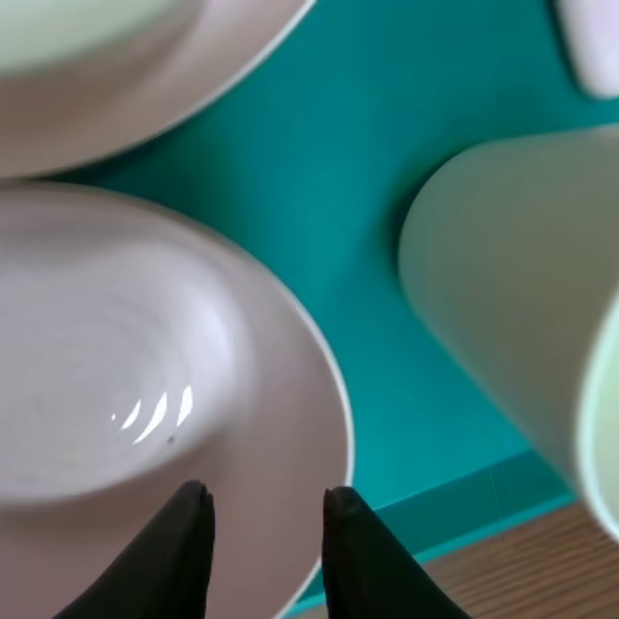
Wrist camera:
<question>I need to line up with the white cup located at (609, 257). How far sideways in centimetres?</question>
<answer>right 4.9 cm</answer>
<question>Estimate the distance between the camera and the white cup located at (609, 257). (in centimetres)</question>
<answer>approximately 7.8 cm</answer>
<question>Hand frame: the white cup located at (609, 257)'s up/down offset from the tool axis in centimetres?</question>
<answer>up 4.5 cm</answer>
